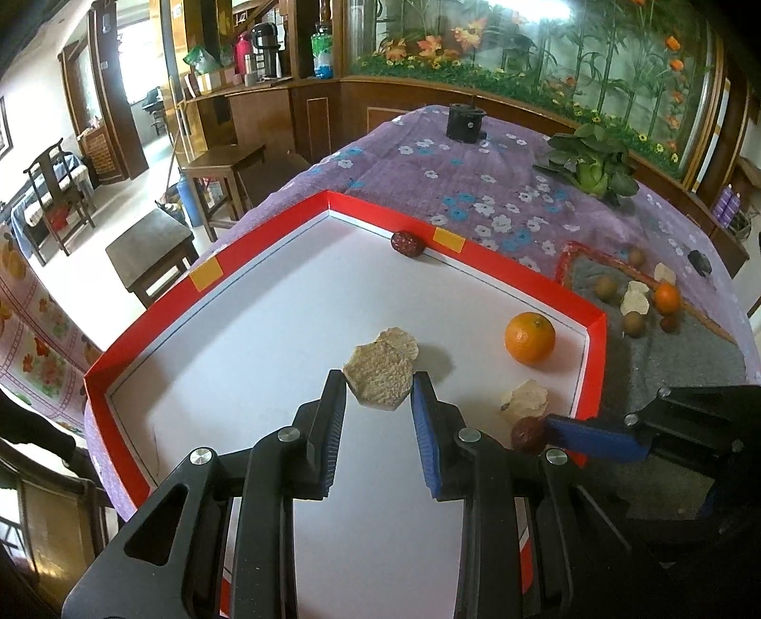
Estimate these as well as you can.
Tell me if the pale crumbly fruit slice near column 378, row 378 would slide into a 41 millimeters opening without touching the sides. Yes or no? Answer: Yes
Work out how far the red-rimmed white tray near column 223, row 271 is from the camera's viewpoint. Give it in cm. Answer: About 20.4 centimeters
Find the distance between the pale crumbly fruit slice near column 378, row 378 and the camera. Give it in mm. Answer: About 114 millimeters
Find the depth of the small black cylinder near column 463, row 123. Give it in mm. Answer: About 411 millimeters
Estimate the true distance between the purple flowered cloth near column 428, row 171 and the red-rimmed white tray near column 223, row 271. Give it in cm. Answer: About 28.0 centimeters
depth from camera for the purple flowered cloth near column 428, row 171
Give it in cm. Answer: About 34.8 centimeters
